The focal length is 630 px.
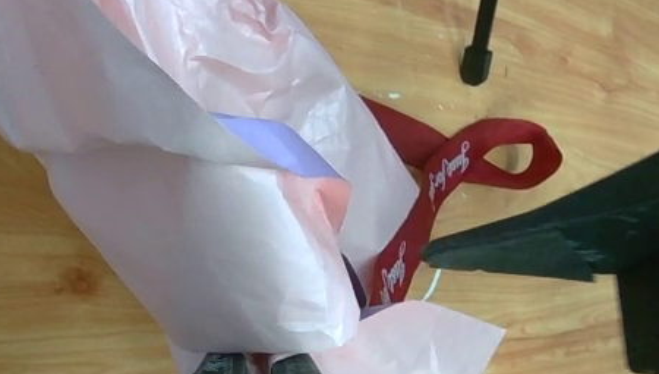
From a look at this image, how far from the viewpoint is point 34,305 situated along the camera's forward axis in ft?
0.729

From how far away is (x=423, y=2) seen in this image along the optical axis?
37.6 cm

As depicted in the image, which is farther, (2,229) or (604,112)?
(604,112)

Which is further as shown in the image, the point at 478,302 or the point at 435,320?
the point at 478,302

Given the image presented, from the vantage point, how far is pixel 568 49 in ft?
1.563

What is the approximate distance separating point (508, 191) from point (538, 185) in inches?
0.72

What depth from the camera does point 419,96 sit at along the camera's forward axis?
0.369 m

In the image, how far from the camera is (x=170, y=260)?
122 mm

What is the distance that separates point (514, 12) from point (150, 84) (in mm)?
360

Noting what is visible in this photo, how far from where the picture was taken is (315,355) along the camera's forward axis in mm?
121

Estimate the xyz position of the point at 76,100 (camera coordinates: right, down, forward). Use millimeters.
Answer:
(-52, -18, 129)

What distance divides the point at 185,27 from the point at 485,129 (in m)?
0.237

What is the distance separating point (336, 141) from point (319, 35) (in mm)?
100

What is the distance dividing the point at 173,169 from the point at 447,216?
0.919ft

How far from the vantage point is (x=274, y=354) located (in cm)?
11.8

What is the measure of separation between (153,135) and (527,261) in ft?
0.501

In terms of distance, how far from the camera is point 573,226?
0.205 metres

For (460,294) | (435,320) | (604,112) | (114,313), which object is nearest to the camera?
(435,320)

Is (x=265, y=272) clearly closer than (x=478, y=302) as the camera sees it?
Yes

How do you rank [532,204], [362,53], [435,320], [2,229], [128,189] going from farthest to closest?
[532,204], [362,53], [2,229], [435,320], [128,189]

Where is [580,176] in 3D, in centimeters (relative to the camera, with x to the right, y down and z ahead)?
(18.1, -0.6, 48.3)

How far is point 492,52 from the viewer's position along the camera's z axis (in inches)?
16.39

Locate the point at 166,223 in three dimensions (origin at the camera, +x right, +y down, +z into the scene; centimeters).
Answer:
(-3.2, 0.7, 12.2)
